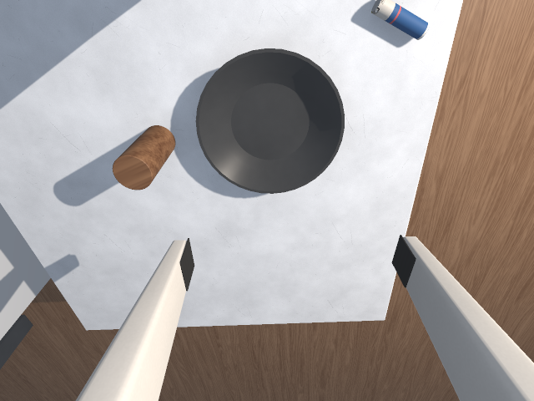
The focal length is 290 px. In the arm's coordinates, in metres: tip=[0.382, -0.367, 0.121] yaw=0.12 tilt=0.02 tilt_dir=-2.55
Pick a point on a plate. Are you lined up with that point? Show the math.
Plate: at (270, 120)
Going straight down, the gripper lands at: (280, 116)
Error right in the picture ≈ -0.011 m
Error up in the picture ≈ -0.005 m
Picture right, in the arm's axes = (cos(yaw), sin(yaw)) = (cos(0.12), sin(0.12)) = (0.993, 0.120)
Picture up, in the arm's axes = (-sin(yaw), cos(yaw)) = (-0.120, 0.993)
Move = error right × picture right + error up × picture up = -0.011 × (0.993, 0.120) + (-0.005) × (-0.120, 0.993) = (-0.010, -0.006) m
Goal = tip + move = (0.382, -0.367) + (-0.010, -0.006) = (0.372, -0.373) m
Length of the move = √((-0.010)² + (-0.006)²) = 0.012 m
Lined up (within 0.02 m)? 0.012 < 0.02, so yes
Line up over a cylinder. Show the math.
Cylinder: at (144, 158)
Going straight down, the gripper lands at: (280, 116)
Error right in the picture ≈ -0.122 m
Error up in the picture ≈ -0.015 m
Picture right, in the arm's axes = (cos(yaw), sin(yaw)) = (cos(0.12), sin(0.12)) = (0.993, 0.120)
Picture up, in the arm's axes = (-sin(yaw), cos(yaw)) = (-0.120, 0.993)
Move = error right × picture right + error up × picture up = -0.122 × (0.993, 0.120) + (-0.015) × (-0.120, 0.993) = (-0.119, -0.030) m
Goal = tip + move = (0.382, -0.367) + (-0.119, -0.030) = (0.263, -0.397) m
Length of the move = √((-0.119)² + (-0.030)²) = 0.123 m
Lined up to begin with (within 0.02 m)? 0.123 ≥ 0.02, so no
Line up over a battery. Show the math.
Battery: at (400, 18)
Going straight down, the gripper lands at: (280, 116)
Error right in the picture ≈ 0.101 m
Error up in the picture ≈ 0.085 m
Picture right, in the arm's axes = (cos(yaw), sin(yaw)) = (cos(0.12), sin(0.12)) = (0.993, 0.120)
Picture up, in the arm's axes = (-sin(yaw), cos(yaw)) = (-0.120, 0.993)
Move = error right × picture right + error up × picture up = 0.101 × (0.993, 0.120) + 0.085 × (-0.120, 0.993) = (0.090, 0.097) m
Goal = tip + move = (0.382, -0.367) + (0.090, 0.097) = (0.472, -0.270) m
Length of the move = √(0.090² + 0.097²) = 0.132 m
Lined up to begin with (within 0.02 m)? 0.132 ≥ 0.02, so no
